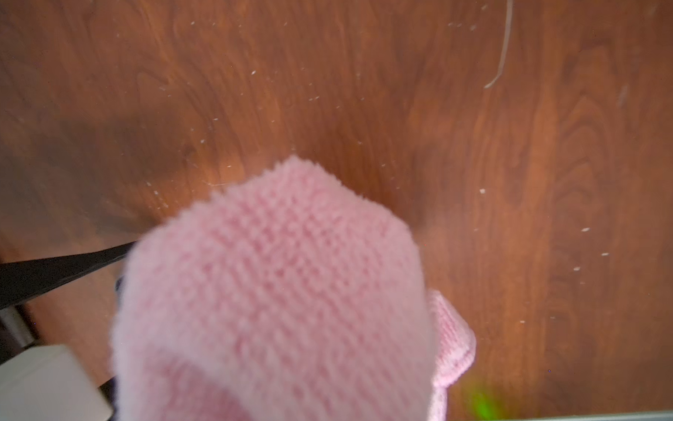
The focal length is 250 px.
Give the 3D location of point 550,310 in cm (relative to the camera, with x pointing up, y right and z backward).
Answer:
(-7.1, 16.4, -19.1)

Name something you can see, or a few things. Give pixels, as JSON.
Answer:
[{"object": "pink cloth", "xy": [272, 298]}]

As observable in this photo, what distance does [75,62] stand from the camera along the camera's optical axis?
0.515 feet

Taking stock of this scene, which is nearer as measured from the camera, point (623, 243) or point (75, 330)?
point (623, 243)

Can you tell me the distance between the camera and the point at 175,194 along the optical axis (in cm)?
18.2

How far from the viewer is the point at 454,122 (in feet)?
0.49

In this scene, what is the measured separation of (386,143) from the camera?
0.518 feet

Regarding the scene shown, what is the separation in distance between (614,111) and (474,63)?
0.09 m

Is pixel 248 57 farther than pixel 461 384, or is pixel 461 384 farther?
pixel 461 384

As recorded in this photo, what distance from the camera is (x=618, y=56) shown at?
13.5 centimetres

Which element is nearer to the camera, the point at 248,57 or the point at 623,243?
the point at 248,57

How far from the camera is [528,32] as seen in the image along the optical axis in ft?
0.44

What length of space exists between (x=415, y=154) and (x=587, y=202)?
0.12m

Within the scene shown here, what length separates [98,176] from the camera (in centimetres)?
18.2

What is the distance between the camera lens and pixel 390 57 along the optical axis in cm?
14.2

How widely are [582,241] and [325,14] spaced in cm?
21.4

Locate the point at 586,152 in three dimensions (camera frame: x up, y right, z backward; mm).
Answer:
(33, 151, -151)

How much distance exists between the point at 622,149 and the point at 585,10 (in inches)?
3.08
